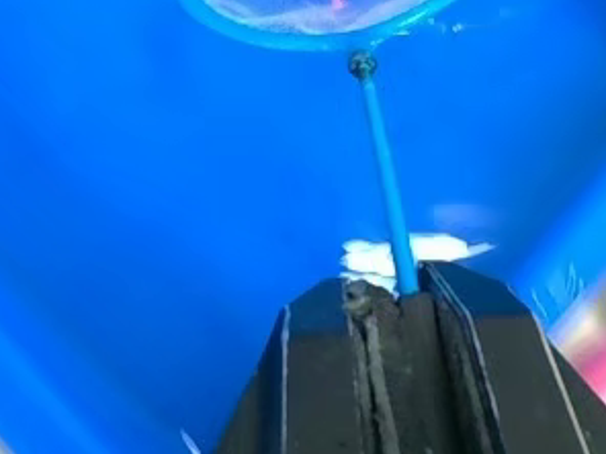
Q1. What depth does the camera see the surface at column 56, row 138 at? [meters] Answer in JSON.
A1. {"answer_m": 0.201}

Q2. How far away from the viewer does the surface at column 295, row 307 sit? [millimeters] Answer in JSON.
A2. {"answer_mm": 81}

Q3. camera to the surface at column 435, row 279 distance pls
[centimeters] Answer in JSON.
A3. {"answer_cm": 8.5}

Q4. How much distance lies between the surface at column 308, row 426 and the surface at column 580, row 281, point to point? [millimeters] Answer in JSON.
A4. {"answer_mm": 86}

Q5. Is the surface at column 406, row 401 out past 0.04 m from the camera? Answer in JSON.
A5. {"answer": true}

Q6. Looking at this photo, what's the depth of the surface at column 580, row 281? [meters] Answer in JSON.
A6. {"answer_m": 0.135}

